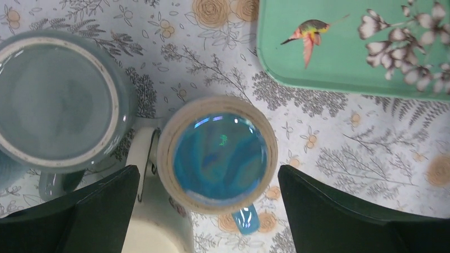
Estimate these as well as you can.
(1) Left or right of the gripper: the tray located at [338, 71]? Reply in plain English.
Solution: Right for the tray.
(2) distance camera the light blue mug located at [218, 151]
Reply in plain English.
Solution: The light blue mug located at [218, 151] sits about 159 millimeters away.
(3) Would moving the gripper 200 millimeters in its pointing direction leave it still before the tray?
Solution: No.
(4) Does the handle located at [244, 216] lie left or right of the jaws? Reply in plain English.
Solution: Right, judging by the image.
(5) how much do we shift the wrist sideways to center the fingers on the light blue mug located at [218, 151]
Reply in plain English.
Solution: It comes to 5 millimeters right.
